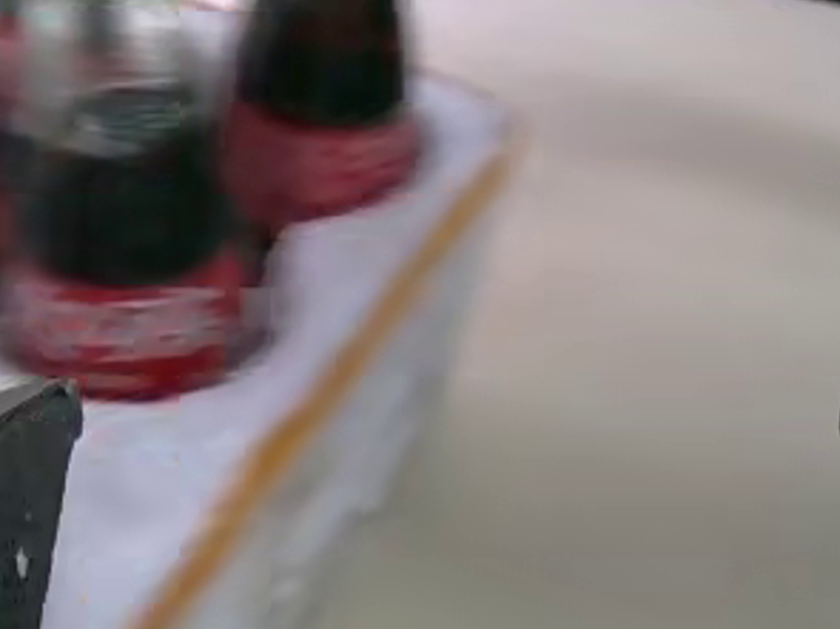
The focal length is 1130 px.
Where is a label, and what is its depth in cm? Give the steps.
Pixel: (129, 342)
Edge pixels: (5, 335), (241, 323)
Size in the image = √((241 - 5)² + (335 - 323)²) = 236 px
True size ≈ 4.8 cm
Distance from the camera = focal length × true size / size in the image = 1130 × 4.8 / 236 = 23.0 cm
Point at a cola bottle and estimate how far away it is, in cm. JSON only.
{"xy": [123, 271], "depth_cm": 21.2}
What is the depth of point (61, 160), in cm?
20.8
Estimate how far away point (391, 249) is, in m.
0.262
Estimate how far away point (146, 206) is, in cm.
20.8
